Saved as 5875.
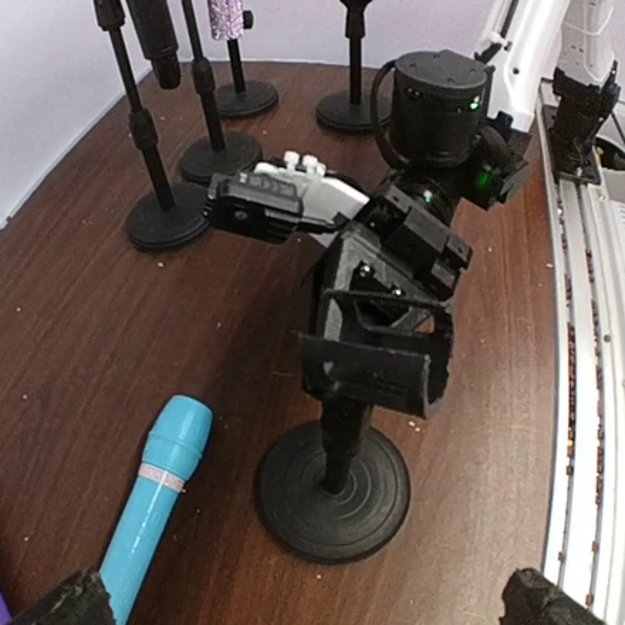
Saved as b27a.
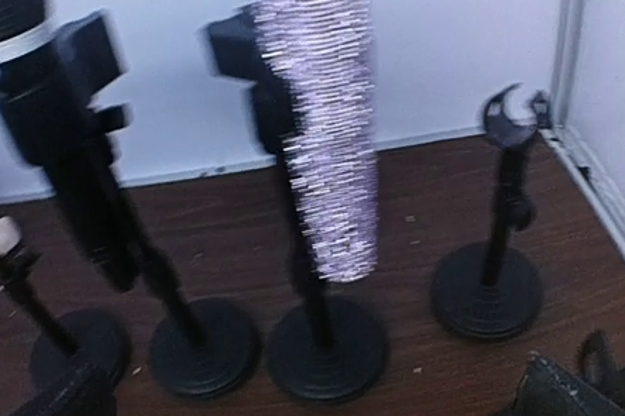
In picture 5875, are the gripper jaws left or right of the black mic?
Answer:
Right.
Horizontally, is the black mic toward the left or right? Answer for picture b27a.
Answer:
Left.
